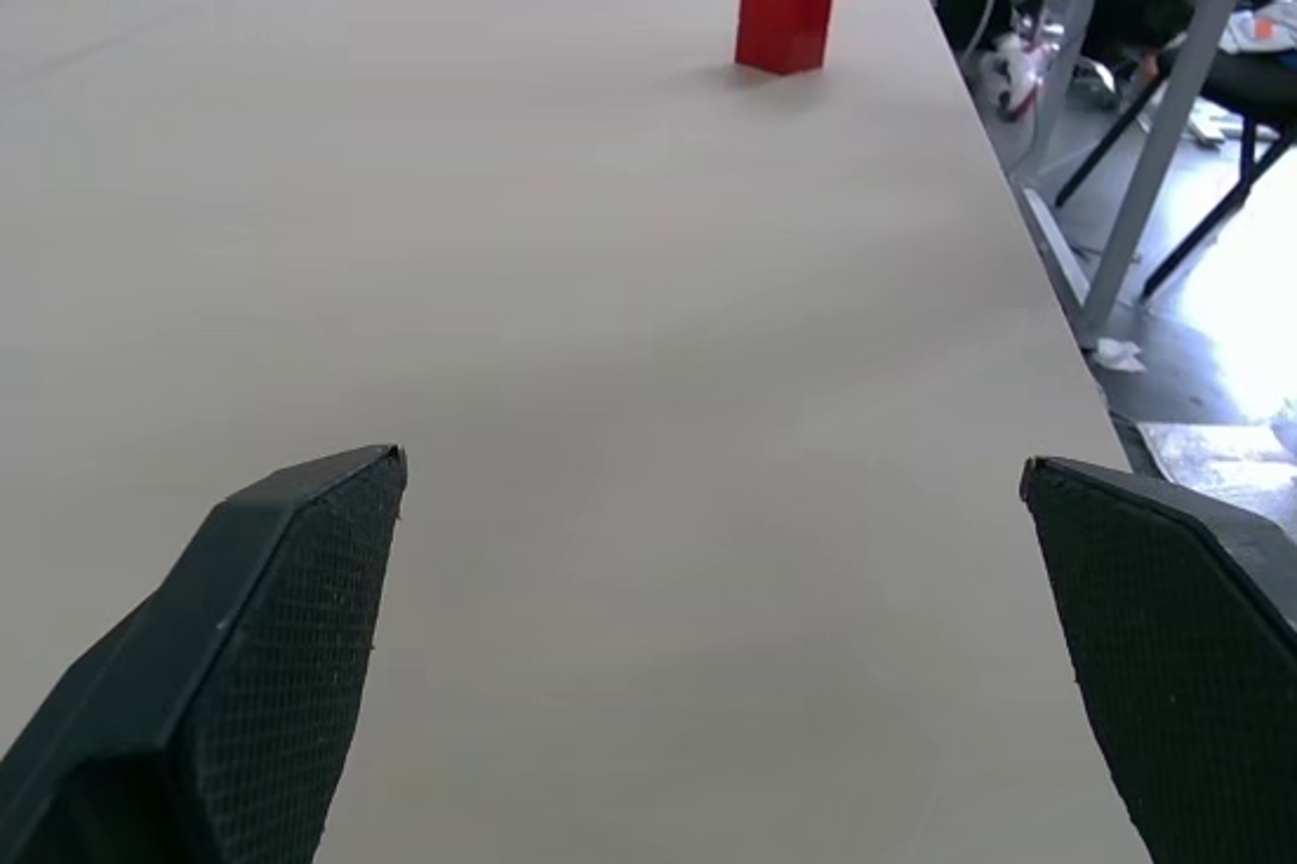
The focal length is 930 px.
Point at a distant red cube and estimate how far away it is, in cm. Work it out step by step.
Pixel: (787, 17)
Edge pixels: (737, 14), (830, 24)
Size in pixels = sqrt((830 - 737)^2 + (24 - 14)^2) = 94 px
Real size: about 4.5 cm
Distance from the camera = focal length * real size / size in pixels = 930 * 4.5 / 94 = 44.5 cm
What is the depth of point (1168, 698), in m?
0.075
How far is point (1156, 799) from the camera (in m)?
0.075
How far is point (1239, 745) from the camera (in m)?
0.066
